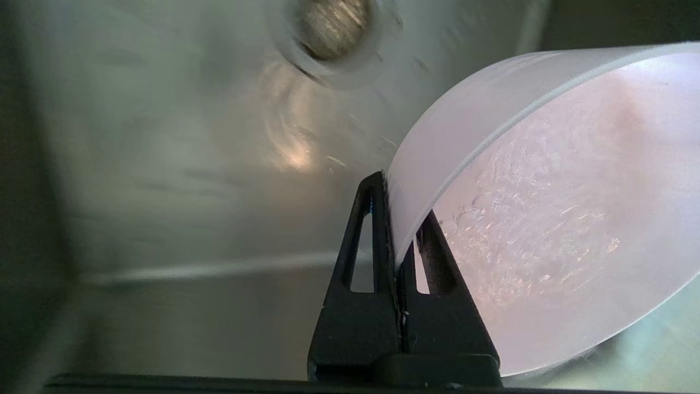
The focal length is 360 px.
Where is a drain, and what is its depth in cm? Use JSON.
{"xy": [334, 19], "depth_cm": 33.6}
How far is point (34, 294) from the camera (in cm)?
27.1
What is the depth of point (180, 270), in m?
0.38
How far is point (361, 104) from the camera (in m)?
0.38
